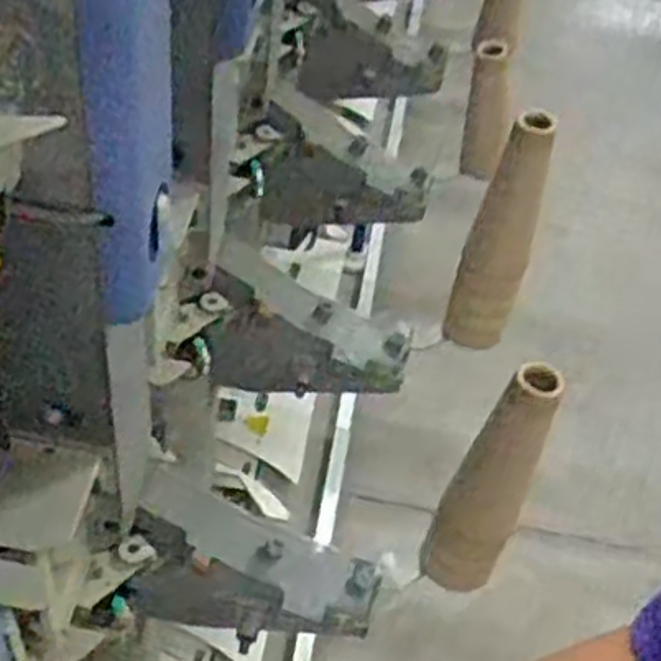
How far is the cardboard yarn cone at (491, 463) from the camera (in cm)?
85.3
